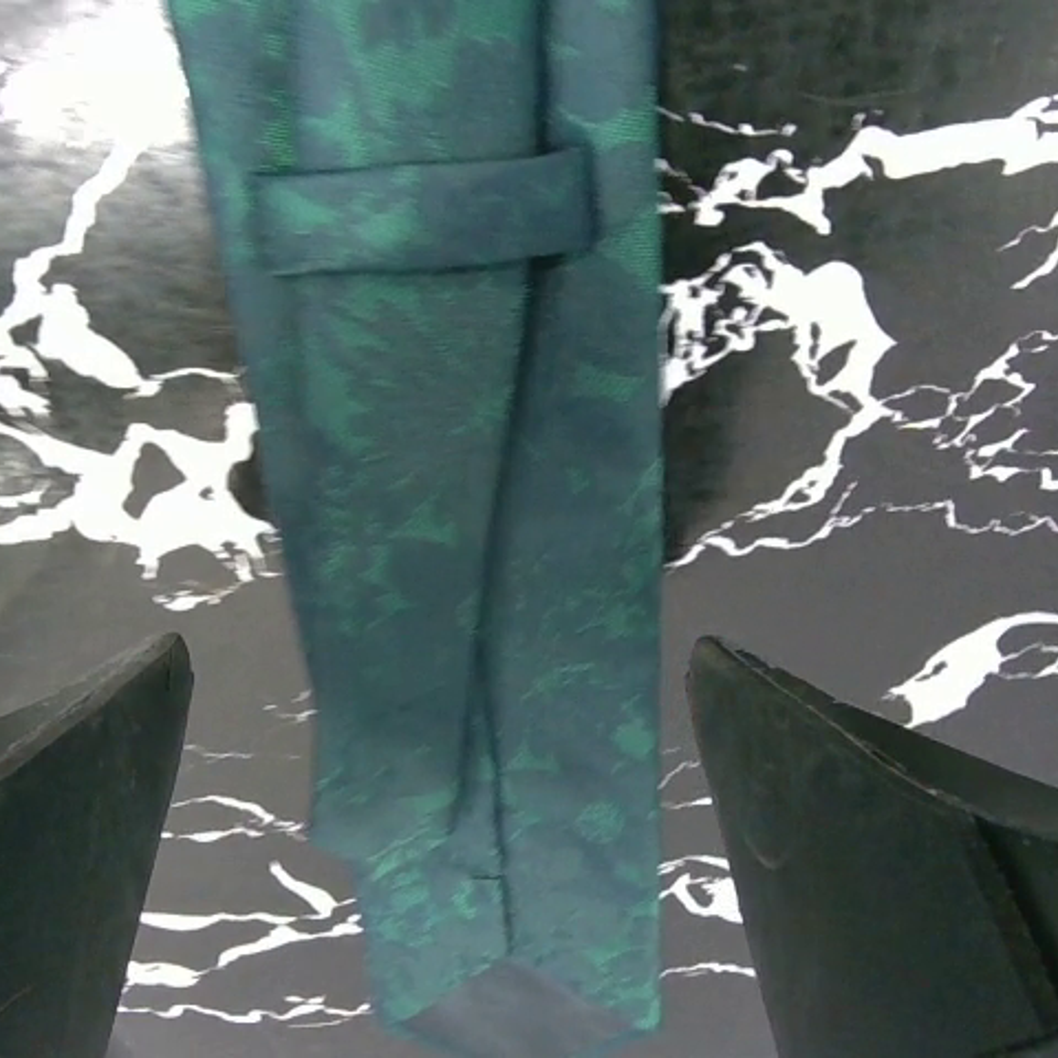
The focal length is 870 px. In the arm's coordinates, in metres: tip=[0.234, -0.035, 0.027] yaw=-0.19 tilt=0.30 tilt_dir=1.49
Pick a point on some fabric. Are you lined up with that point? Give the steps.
Fabric: at (428, 166)
Where the gripper would land: (437, 618)
Error right in the picture: about 0.001 m
Error up in the picture: about 0.076 m
Picture right, in the arm's axes = (cos(yaw), sin(yaw)) = (cos(-0.19), sin(-0.19)) = (0.982, -0.189)
Picture up, in the arm's axes = (-sin(yaw), cos(yaw)) = (0.189, 0.982)
Move = error right * picture right + error up * picture up = 0.001 * (0.982, -0.189) + 0.076 * (0.189, 0.982) = (0.015, 0.074) m
Goal = tip + move = (0.234, -0.035) + (0.015, 0.074) = (0.249, 0.039) m
Length of the move = sqrt(0.015^2 + 0.074^2) = 0.076 m
Lined up (within 0.02 m)? 0.076 >= 0.02, so no
